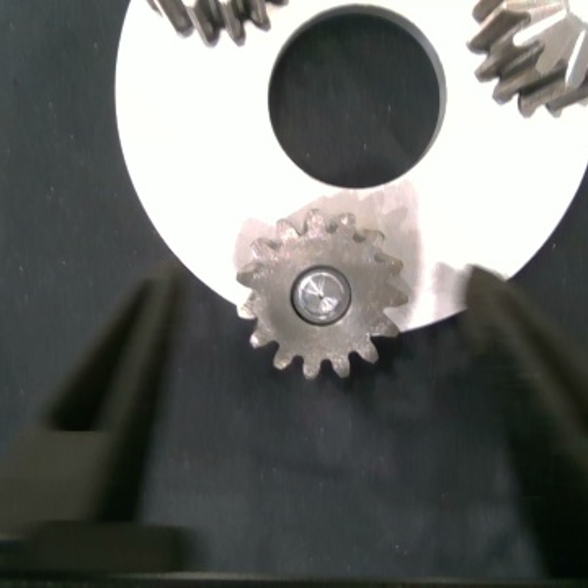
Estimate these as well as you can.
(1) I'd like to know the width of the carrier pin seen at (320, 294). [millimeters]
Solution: I'd put it at 14 millimeters.
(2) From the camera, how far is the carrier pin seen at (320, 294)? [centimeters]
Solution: About 12.6 centimeters.
